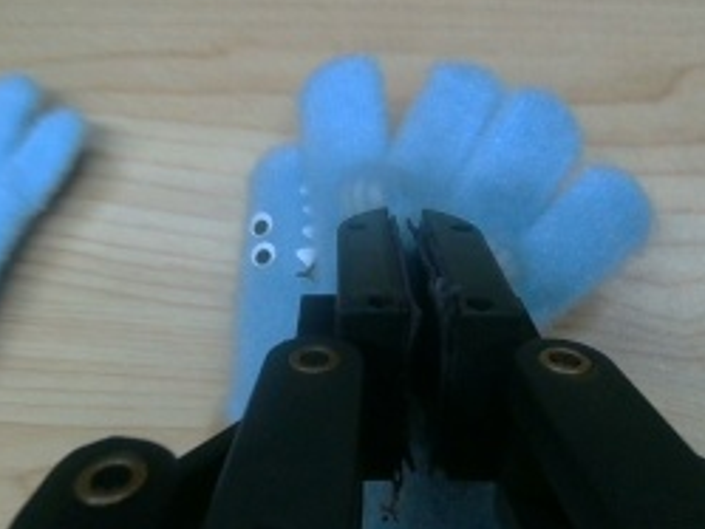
Looking through the camera, the spot at pixel (x=335, y=383) is about 0.068 m away.
A straight line from the spot at pixel (x=125, y=292) to the spot at pixel (x=680, y=219) would be 0.139 m long.
The spot at pixel (x=669, y=171) appears at a camera distance of 0.155 m.
